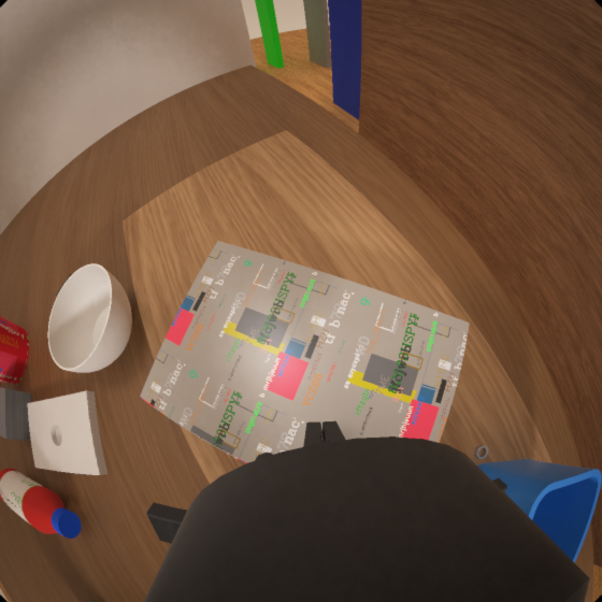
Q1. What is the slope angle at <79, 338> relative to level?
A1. 59°

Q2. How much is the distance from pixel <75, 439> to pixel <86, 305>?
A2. 5.2 inches

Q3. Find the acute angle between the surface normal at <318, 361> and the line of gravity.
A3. 0°

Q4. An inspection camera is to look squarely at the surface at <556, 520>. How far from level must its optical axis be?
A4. 0°

